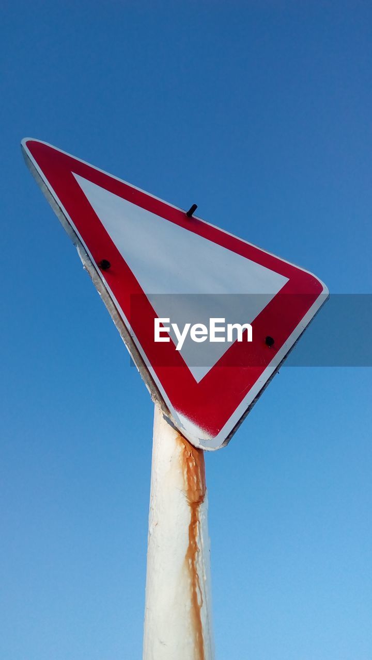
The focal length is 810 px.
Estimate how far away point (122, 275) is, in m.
1.740
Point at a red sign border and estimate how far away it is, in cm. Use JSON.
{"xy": [178, 376], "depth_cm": 166.4}
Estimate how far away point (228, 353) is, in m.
1.746
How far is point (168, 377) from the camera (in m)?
1.651
